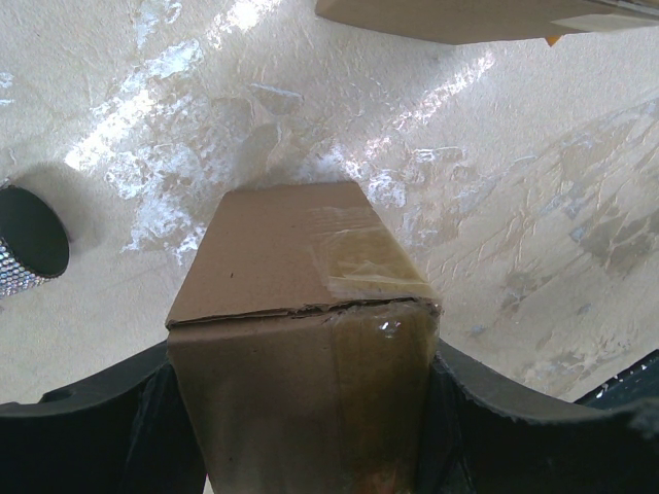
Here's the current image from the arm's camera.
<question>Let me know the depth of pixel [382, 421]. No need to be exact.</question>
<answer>About 10 cm.</answer>
